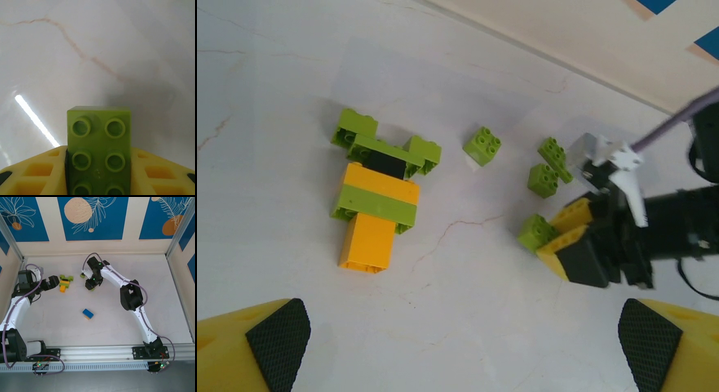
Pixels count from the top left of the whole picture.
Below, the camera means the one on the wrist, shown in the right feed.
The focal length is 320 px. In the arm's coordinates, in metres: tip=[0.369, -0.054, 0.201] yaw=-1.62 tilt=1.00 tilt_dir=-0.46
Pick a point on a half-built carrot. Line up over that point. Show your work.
Half-built carrot: at (378, 200)
Going straight down, the gripper lands at: (332, 333)
Gap right in the image: about 0.013 m
Gap up in the image: about 0.097 m
Image right, in the arm's axes = (cos(yaw), sin(yaw)) = (cos(-1.62), sin(-1.62)) = (-0.049, -0.999)
Image up, in the arm's axes = (-sin(yaw), cos(yaw)) = (0.999, -0.049)
Move = gap right * image right + gap up * image up = 0.013 * (-0.049, -0.999) + 0.097 * (0.999, -0.049) = (0.096, -0.018) m
Target = tip + move = (0.369, -0.054) + (0.096, -0.018) = (0.465, -0.072) m
Length of the move = sqrt(0.096^2 + (-0.018)^2) = 0.098 m
Already lined up (within 0.02 m)? 0.098 >= 0.02, so no
